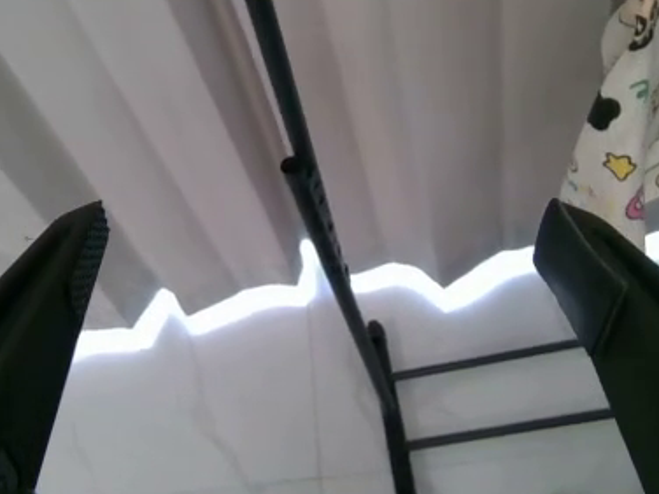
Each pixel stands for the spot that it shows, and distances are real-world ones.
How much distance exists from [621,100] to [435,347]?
34.80 inches

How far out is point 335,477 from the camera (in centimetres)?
112.9

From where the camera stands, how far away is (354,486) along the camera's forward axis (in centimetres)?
111.6

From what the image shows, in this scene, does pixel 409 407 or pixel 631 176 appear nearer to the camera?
pixel 631 176

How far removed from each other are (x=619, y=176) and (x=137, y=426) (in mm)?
1127

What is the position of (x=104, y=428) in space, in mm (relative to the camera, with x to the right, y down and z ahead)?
(-509, 410, 1258)

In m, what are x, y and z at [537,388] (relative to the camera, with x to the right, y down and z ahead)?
(0.394, 0.271, 1.149)

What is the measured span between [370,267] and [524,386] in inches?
15.84

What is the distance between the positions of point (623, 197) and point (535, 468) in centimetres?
76.8

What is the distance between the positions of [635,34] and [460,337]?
92.4cm

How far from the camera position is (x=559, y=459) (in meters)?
1.07

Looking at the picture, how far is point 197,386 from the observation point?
4.176 ft

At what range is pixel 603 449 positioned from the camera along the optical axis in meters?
1.07

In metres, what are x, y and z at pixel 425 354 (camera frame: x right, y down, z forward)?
(0.192, 0.223, 1.216)

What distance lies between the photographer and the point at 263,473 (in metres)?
1.16

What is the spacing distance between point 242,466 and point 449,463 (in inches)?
16.08

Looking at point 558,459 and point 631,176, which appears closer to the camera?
point 631,176

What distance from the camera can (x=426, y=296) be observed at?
1275mm

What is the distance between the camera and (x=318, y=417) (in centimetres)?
119.7

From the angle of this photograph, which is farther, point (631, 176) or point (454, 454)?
point (454, 454)

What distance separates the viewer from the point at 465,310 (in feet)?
4.10
